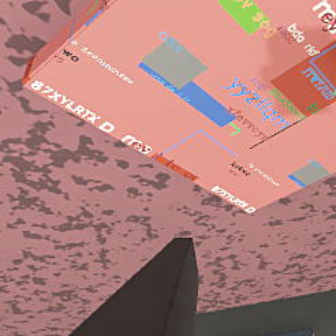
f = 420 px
Input: What's the z-distance of the book at 284,13 from the camera?
Output: 15.9cm.
Input: How far is point 224,298 from me, looking through this camera?
Output: 45.9cm.
Input: how far away is point 239,172 from the camera in this shot
Output: 24.5cm.
